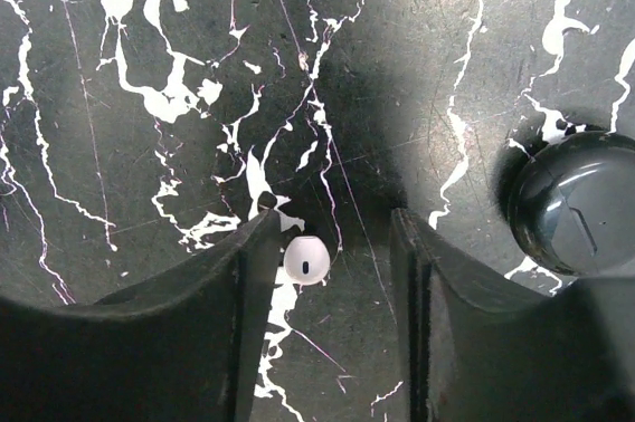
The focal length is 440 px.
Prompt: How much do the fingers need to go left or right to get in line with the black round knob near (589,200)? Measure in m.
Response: right: 0.077

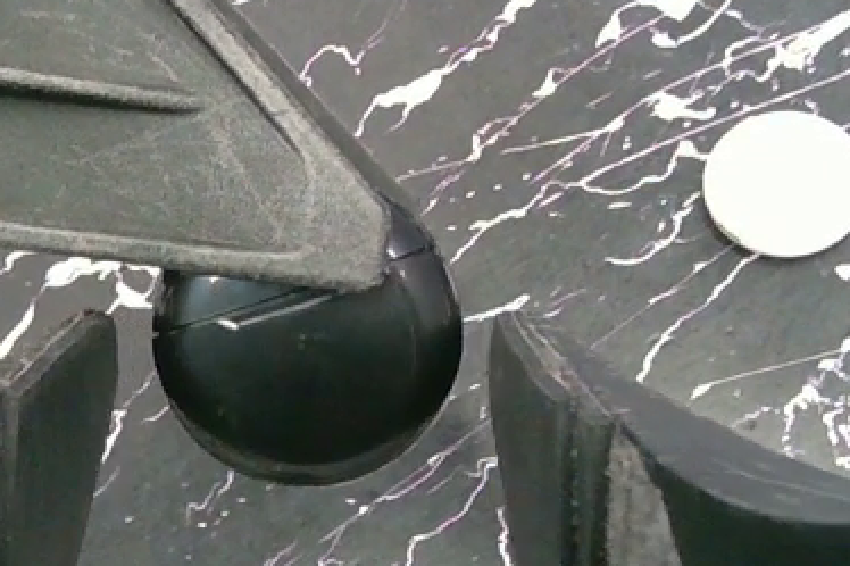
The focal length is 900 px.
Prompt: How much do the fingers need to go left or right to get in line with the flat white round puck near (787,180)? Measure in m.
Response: right: 0.153

